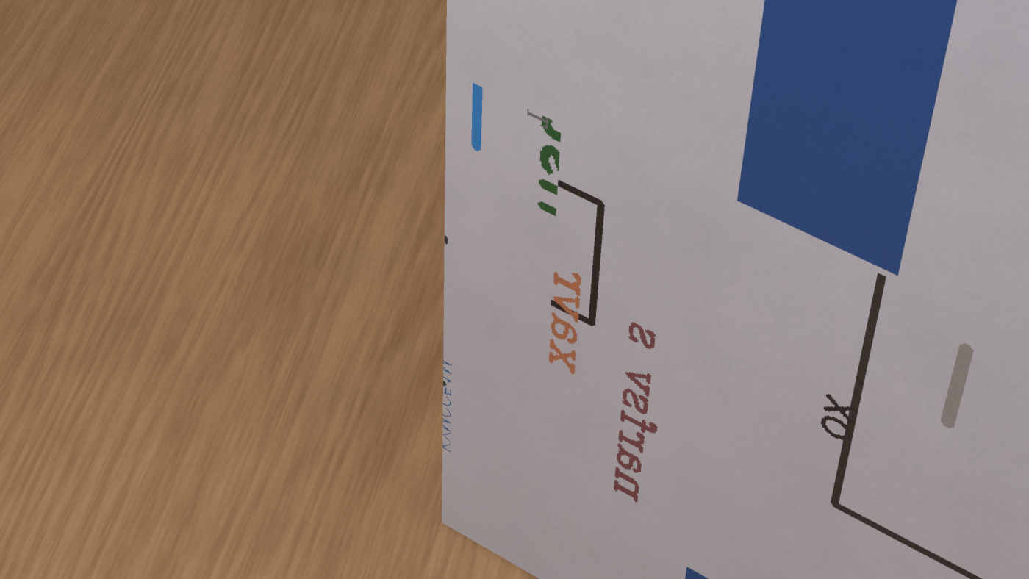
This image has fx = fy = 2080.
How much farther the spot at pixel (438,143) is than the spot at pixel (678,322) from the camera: 17.7 cm.
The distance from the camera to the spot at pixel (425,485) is 45.5 cm.
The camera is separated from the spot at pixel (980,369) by 32.7 cm.
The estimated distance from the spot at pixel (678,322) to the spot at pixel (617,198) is 2.6 cm.
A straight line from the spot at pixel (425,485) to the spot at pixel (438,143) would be 11.7 cm long.
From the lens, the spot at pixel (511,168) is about 36.7 cm away.
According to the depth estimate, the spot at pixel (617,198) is 35.5 cm from the camera.
